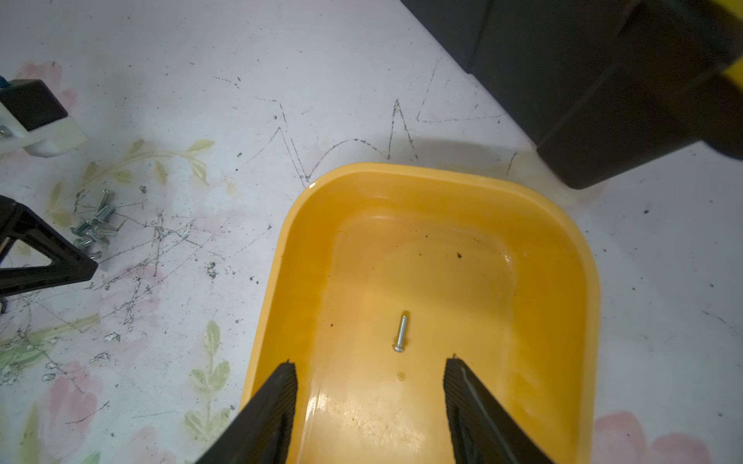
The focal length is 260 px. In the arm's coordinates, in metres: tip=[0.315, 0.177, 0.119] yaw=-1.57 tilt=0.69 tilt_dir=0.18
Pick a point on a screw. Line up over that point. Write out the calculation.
Screw: at (398, 347)
Spot straight below the gripper: (387, 331)
Error right in the image ≈ 0.008 m
Error up in the image ≈ -0.009 m
Image right, in the arm's axes = (cos(yaw), sin(yaw)) = (cos(-1.57), sin(-1.57)) = (0.001, -1.000)
Image up, in the arm's axes = (-sin(yaw), cos(yaw)) = (1.000, 0.001)
Move = error right × image right + error up × image up = 0.008 × (0.001, -1.000) + (-0.009) × (1.000, 0.001) = (-0.009, -0.008) m
New position = tip + move = (0.315, 0.177) + (-0.009, -0.008) = (0.306, 0.169) m
Distance to move = √((-0.009)² + (-0.008)²) = 0.012 m
Lined up before moving (within 0.02 m)? 0.012 < 0.02, so yes
